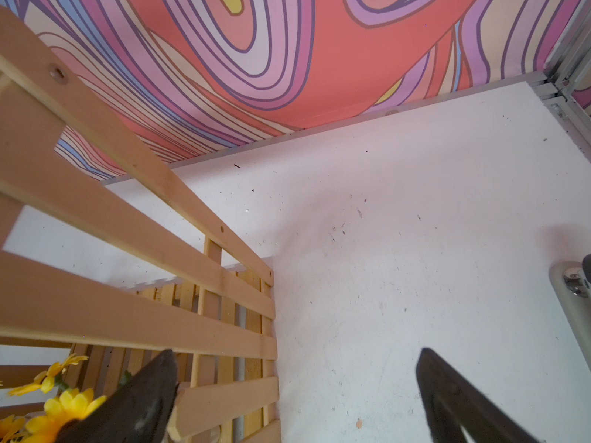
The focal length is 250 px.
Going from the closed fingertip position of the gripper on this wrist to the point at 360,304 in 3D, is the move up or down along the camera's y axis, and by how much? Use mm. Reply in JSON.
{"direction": "down", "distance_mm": 42}

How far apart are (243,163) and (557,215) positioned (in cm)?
44.2

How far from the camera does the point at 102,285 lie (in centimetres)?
10.9

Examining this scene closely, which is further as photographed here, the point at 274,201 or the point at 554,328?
the point at 274,201

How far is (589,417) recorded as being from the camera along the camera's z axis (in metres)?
0.209

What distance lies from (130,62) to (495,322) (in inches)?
22.46

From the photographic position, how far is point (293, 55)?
0.377 m

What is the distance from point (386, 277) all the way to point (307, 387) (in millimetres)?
147

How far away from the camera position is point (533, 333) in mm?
243

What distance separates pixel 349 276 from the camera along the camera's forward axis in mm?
313

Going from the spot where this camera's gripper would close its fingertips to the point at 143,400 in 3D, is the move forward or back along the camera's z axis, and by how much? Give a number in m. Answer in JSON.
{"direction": "back", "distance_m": 0.026}

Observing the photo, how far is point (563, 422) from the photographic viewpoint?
0.694 feet

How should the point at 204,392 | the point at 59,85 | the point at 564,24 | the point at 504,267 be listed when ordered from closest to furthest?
1. the point at 59,85
2. the point at 204,392
3. the point at 504,267
4. the point at 564,24

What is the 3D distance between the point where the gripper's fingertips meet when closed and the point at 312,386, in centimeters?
21.3

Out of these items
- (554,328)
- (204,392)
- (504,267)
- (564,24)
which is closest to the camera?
(204,392)

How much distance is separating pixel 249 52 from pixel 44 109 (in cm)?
33.2

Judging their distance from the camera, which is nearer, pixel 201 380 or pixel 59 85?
pixel 59 85

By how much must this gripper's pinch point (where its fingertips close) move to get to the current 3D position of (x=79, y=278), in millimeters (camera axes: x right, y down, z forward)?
(-88, -29, 5)

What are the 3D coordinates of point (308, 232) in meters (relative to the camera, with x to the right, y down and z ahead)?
(0.019, 0.015, 0.355)

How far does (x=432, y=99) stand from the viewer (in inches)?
16.13

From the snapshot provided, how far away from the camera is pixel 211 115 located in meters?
0.453

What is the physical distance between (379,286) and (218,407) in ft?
0.672

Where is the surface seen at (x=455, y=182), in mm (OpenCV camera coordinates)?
(216, -48, 331)

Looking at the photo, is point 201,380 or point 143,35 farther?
point 143,35

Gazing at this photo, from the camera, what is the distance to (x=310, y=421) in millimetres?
258

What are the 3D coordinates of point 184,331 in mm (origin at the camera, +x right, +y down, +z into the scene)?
(-68, 63, 153)

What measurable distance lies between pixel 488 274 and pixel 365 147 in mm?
231
